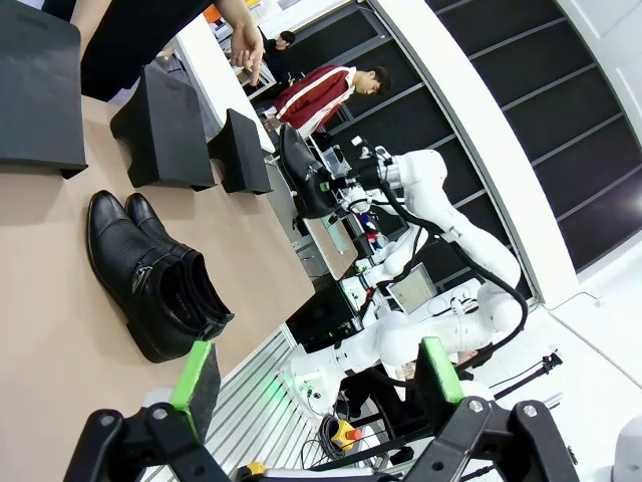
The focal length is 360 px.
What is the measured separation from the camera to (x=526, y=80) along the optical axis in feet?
12.42

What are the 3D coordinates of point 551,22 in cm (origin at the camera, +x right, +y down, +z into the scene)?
(311.4, -301.9, 352.0)

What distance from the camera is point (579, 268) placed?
12.895ft

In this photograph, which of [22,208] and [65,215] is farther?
[65,215]

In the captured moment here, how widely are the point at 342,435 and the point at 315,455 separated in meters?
0.13

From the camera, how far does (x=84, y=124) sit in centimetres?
53.9

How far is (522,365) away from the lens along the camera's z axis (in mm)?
3371

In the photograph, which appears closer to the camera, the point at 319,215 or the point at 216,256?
the point at 216,256

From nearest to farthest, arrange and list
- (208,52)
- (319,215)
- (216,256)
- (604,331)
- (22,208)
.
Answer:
(22,208), (216,256), (319,215), (208,52), (604,331)

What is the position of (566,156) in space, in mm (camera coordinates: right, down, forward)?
(3118, -1145, 3782)

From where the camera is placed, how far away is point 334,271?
224.6 centimetres

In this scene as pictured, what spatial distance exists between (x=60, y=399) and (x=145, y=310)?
16.5cm

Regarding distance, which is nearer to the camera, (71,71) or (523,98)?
(71,71)

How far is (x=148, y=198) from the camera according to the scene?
25.02 inches

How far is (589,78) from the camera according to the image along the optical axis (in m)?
3.50

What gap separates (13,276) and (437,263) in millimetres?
4472

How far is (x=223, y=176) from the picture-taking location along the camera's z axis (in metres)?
1.00

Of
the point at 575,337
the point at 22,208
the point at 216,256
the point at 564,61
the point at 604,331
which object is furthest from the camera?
the point at 564,61

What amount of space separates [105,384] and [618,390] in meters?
3.18

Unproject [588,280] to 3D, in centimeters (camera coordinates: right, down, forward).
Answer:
(346.1, 44.0, 379.5)

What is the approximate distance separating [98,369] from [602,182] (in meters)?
5.23

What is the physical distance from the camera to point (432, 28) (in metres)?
4.00

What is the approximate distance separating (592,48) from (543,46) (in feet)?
2.53
